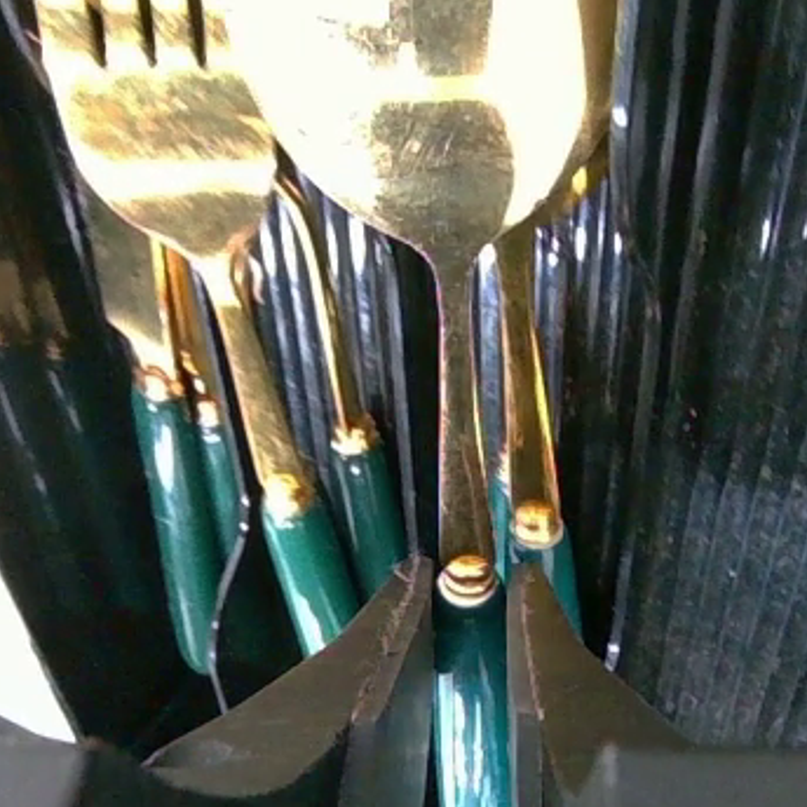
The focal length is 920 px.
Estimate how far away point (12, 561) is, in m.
0.196
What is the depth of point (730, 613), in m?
0.165
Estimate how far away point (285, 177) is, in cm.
14.5
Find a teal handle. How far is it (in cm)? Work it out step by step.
Pixel: (308, 557)
Edges: (279, 583), (346, 562)
Size in pixels = √((346 − 279)² + (583 − 562)²) = 70 px
Real size ≈ 1.3 cm
Distance = focal length × real size ÷ size in pixels = 920 × 1.3 ÷ 70 = 17.1 cm
